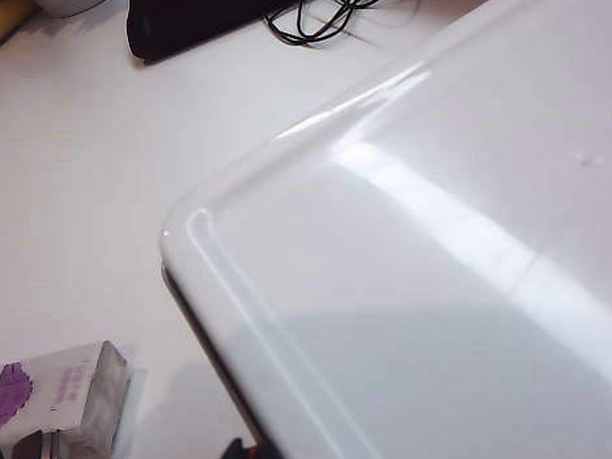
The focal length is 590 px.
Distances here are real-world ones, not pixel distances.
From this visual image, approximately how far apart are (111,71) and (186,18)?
0.098 metres

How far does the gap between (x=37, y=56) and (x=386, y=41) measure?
461mm

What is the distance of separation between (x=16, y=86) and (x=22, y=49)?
113 mm

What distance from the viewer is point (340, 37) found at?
52.9 cm

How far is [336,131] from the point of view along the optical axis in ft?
0.553

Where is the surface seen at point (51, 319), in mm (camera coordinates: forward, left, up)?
(388, 165, -59)

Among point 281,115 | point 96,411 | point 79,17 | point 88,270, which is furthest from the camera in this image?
point 79,17

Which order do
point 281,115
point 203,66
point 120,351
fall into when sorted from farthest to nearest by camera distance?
point 203,66 > point 281,115 > point 120,351

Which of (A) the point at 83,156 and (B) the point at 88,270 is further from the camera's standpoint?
(A) the point at 83,156

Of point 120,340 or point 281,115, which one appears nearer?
point 120,340

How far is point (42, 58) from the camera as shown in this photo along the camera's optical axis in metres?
0.726

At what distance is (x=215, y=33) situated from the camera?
0.612 meters

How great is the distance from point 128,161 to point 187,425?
0.870 feet

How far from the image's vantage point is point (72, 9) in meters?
0.797

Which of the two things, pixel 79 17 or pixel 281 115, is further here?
pixel 79 17

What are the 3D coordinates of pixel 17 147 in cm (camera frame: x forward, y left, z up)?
(57.8, 27.8, 7.9)

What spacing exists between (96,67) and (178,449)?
49.1 centimetres

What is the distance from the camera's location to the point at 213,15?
0.608 meters

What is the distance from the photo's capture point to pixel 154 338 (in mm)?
348

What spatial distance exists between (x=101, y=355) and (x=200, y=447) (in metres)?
0.072

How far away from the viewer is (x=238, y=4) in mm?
605

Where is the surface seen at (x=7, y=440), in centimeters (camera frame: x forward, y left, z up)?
(28.8, 14.4, -10.1)

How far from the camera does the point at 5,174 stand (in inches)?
21.54
